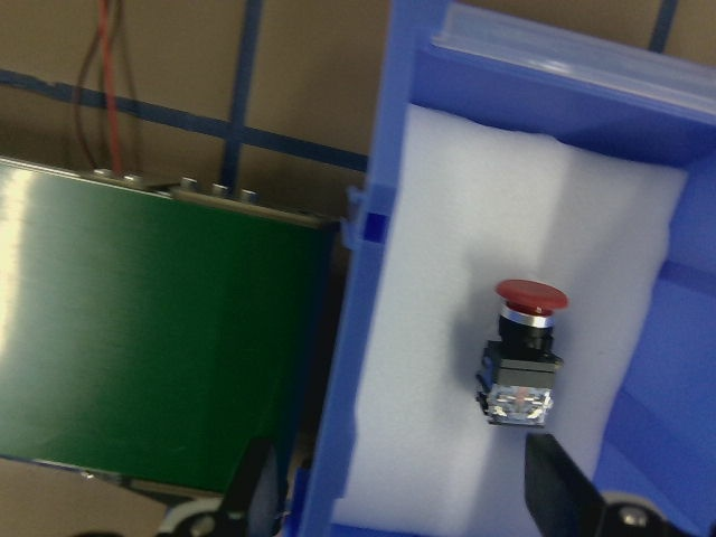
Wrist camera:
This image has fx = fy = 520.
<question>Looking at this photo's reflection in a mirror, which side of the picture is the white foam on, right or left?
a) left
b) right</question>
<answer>a</answer>
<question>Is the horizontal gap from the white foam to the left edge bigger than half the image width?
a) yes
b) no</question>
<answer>a</answer>
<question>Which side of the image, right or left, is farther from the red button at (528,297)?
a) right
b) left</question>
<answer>b</answer>
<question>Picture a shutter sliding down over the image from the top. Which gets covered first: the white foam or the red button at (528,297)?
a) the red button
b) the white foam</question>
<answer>b</answer>
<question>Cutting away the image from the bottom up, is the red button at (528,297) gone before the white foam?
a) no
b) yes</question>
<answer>b</answer>
